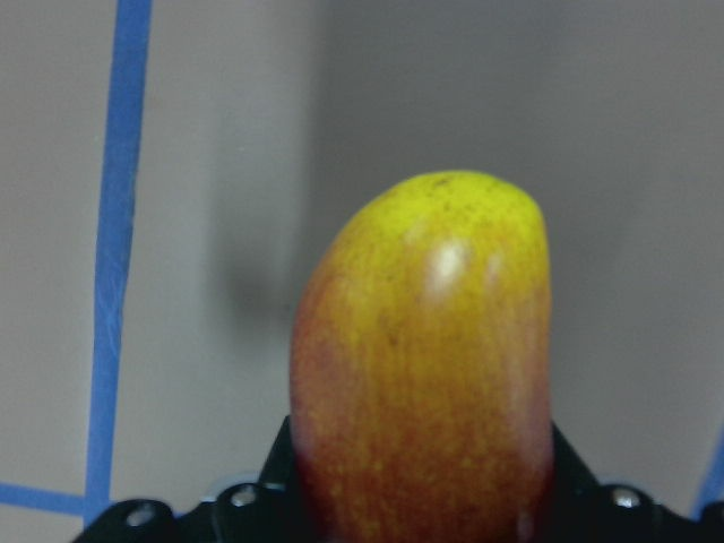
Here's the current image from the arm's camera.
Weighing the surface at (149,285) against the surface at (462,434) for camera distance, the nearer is the surface at (462,434).
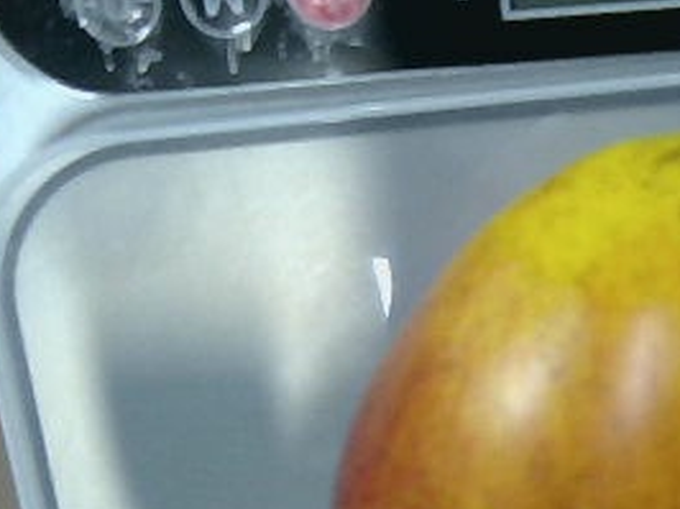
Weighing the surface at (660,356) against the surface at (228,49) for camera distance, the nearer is the surface at (660,356).
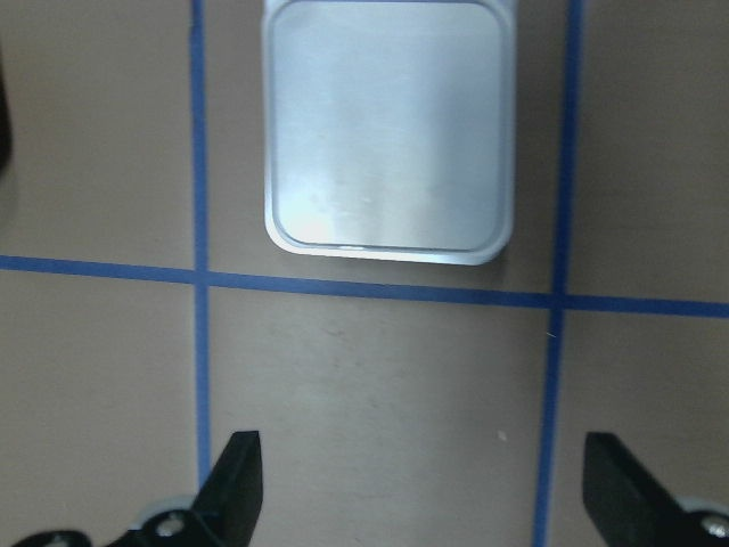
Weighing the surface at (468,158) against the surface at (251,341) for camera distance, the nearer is the surface at (468,158).
